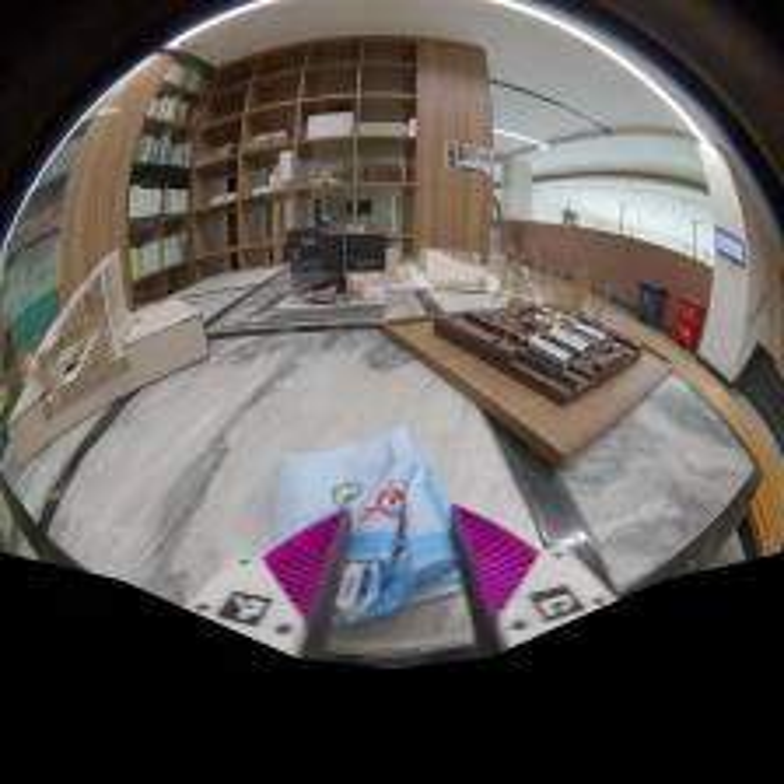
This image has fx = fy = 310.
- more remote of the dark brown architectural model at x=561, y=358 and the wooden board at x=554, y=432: The dark brown architectural model.
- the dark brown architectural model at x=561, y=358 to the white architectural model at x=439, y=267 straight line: 82.8 cm.
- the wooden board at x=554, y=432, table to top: 2.0 cm.
